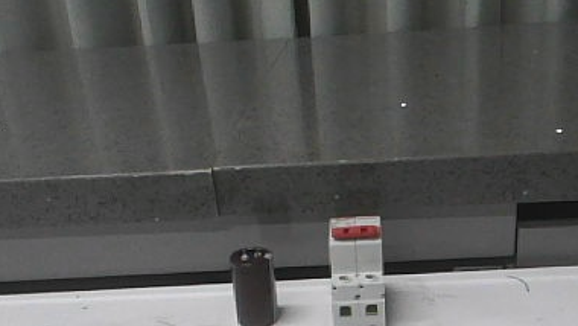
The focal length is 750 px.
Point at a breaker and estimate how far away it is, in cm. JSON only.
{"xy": [358, 291], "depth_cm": 49.0}
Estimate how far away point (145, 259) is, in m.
0.596
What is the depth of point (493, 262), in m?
0.595
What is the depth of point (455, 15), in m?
1.129
